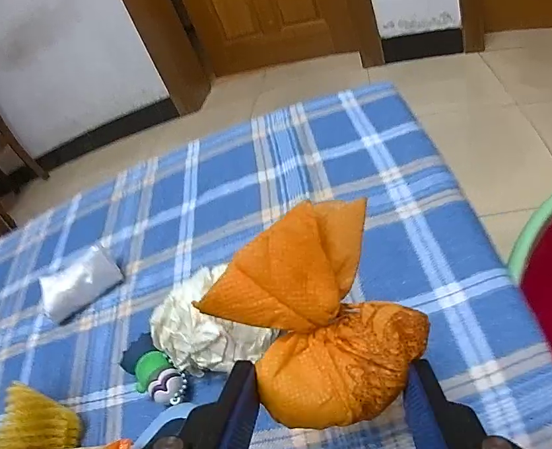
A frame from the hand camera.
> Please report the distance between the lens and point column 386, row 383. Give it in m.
0.107 m
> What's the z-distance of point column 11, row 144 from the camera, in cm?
192.0 cm
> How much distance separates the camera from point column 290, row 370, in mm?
108 mm
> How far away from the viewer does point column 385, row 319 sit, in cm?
11.3 cm
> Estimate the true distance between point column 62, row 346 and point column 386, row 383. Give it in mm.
256 mm
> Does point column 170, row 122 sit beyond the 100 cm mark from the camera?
Yep
